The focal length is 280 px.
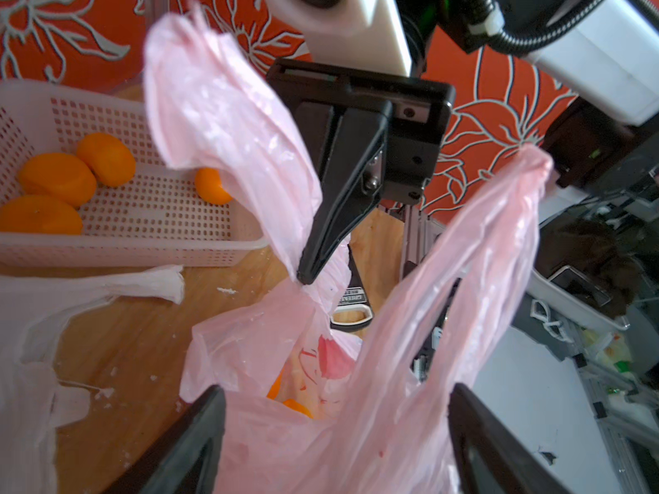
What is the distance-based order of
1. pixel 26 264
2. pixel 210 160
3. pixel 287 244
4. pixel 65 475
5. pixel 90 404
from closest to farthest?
pixel 210 160 → pixel 287 244 → pixel 65 475 → pixel 90 404 → pixel 26 264

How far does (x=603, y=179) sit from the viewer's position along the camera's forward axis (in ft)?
0.949

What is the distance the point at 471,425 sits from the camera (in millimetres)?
80

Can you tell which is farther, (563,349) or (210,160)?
(563,349)

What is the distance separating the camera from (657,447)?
613mm

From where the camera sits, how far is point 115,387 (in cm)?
33.1

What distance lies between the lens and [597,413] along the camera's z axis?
609 millimetres

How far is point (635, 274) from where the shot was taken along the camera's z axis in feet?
2.365

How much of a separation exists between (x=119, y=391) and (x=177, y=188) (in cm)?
31.7

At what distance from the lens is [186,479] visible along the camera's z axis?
0.261ft

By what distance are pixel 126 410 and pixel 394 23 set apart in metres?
0.419

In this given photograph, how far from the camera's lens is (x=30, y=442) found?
28.3cm

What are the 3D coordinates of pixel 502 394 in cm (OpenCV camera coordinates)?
(33.4, 26.6, 53.8)

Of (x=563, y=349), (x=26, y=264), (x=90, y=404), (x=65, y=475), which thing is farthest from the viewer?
(x=563, y=349)

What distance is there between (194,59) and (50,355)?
0.416 m

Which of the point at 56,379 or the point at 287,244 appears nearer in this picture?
the point at 287,244

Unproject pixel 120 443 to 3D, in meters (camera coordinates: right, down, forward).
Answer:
(-0.220, 0.194, 0.308)

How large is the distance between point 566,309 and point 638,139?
66.4cm

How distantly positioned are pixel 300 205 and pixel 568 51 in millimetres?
239

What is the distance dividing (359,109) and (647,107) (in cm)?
28.3

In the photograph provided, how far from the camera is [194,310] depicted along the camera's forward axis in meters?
0.411

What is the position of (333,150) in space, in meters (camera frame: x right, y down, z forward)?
(0.002, -0.042, 0.130)
